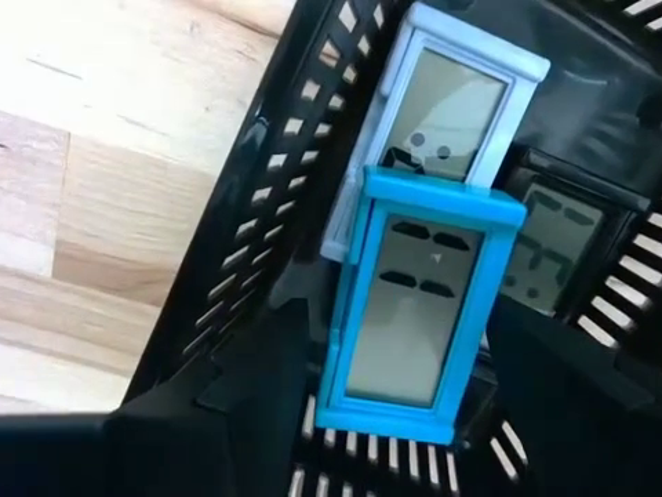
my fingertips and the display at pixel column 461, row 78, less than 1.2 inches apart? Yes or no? no
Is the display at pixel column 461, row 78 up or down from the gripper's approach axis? up
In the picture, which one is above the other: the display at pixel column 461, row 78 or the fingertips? the display at pixel column 461, row 78
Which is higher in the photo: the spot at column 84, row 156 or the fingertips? the spot at column 84, row 156
